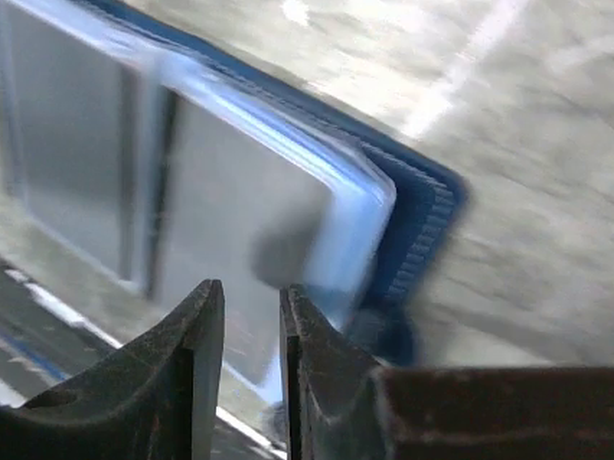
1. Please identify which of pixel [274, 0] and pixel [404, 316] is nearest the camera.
pixel [274, 0]
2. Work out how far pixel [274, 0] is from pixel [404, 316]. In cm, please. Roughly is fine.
9
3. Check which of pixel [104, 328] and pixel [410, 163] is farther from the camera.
pixel [104, 328]
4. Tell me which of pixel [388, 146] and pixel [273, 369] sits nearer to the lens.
pixel [388, 146]
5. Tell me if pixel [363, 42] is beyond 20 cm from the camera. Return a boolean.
false
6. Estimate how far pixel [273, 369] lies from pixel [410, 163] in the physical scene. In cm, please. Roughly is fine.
8
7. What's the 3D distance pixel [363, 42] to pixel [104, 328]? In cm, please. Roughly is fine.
19
